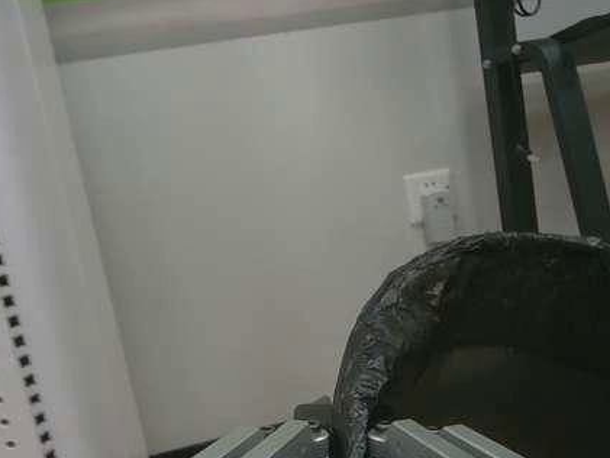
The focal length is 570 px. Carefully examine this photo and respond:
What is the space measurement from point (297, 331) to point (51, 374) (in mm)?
583

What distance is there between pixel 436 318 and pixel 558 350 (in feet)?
0.240

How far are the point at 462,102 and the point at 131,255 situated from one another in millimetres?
600

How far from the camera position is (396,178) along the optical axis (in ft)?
3.165

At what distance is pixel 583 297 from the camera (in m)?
0.247

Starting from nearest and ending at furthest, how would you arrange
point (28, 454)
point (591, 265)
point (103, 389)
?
1. point (591, 265)
2. point (28, 454)
3. point (103, 389)

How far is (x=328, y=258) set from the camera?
947 millimetres

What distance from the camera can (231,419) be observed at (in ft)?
3.018

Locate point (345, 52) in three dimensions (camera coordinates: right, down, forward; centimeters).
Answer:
(6.5, -27.9, 94.0)

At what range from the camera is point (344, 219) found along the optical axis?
0.950 m

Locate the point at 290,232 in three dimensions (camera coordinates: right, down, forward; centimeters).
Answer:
(-2.4, 0.7, 93.4)

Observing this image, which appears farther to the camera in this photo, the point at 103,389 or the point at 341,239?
the point at 341,239

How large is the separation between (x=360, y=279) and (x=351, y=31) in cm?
39.9

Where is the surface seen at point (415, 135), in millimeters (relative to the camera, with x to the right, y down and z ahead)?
(183, -154, 969)

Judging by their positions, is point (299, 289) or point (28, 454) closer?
point (28, 454)

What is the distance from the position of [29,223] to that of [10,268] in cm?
3.5

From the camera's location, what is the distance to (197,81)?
898 mm

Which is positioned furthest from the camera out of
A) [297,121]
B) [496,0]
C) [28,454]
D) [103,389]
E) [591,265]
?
[297,121]

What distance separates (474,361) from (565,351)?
0.141 feet

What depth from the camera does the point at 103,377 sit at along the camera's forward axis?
0.491 meters

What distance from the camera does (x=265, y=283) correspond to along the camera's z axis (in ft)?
3.047

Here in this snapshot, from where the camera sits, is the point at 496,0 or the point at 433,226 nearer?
the point at 496,0

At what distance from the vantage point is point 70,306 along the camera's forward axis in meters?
0.423
